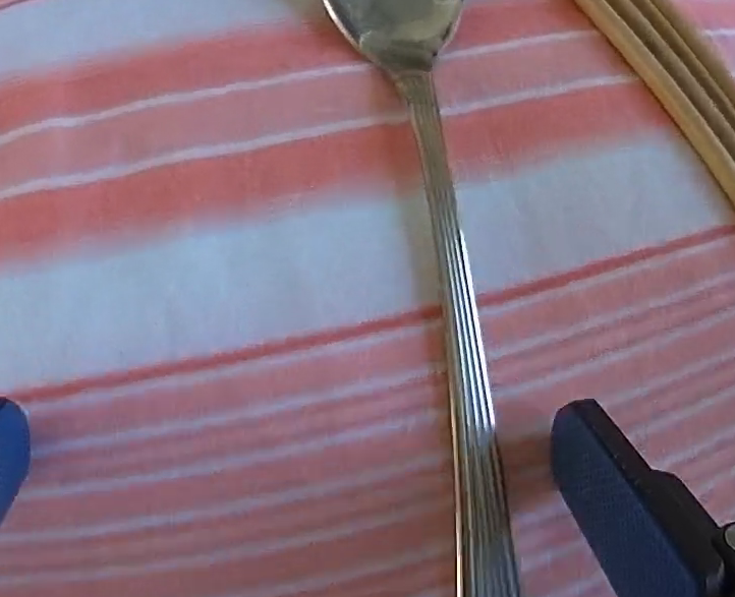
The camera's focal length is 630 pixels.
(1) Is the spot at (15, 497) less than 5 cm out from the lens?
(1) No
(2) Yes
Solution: (1) No
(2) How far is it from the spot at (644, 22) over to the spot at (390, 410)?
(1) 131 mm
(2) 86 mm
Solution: (1) 131 mm
